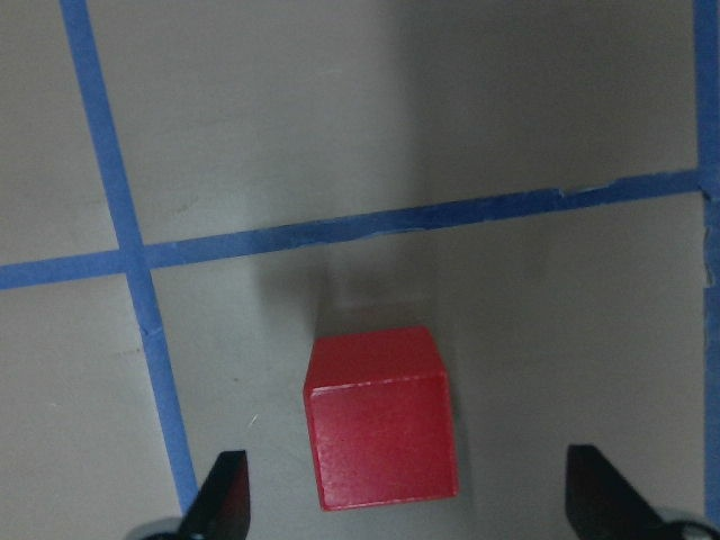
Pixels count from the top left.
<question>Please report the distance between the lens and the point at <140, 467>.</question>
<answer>9.1 in</answer>
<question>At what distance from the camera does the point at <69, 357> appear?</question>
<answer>8.6 in</answer>
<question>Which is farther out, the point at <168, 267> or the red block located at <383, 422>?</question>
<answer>the point at <168, 267></answer>
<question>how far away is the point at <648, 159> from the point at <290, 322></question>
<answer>6.2 in</answer>
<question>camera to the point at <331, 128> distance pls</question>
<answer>7.9 in</answer>
